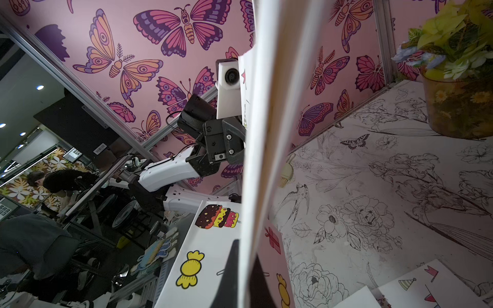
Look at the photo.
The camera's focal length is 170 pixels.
Query: If the gripper were to line up with the paper seen at (x=428, y=288), would it shift left or right?
Result: From what I can see, right.
Query: After going 6 centimetres forward, am I still short of the paper seen at (x=428, y=288)? Write 1 for yes and 0 for no.
Result: 1
